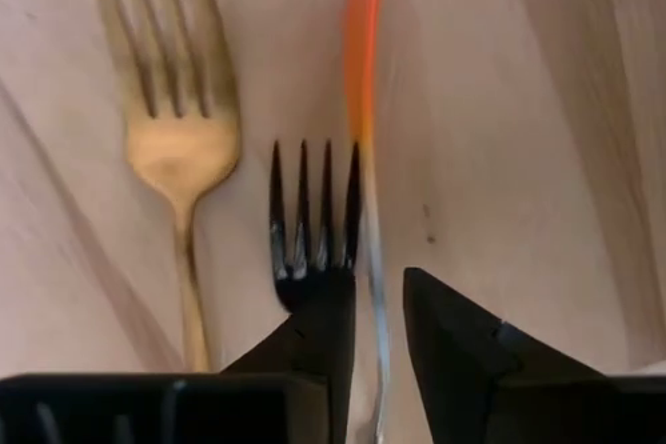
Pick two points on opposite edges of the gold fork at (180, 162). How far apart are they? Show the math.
Actual span ~ 2.4 cm
Edges: (136, 171), (237, 152)
Apparent span = sqrt((237 - 136)**2 + (171 - 152)**2) = 103 px
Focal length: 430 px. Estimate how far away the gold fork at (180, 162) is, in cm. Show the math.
Depth = focal length * actual span / apparent span = 430 * 2.4 / 103 = 10.0 cm
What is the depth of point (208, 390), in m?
0.035
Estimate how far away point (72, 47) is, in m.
0.094
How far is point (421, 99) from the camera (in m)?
0.103
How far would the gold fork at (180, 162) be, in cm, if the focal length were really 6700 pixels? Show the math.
Depth = focal length * actual span / apparent span = 6700 * 2.4 / 103 = 156.1 cm
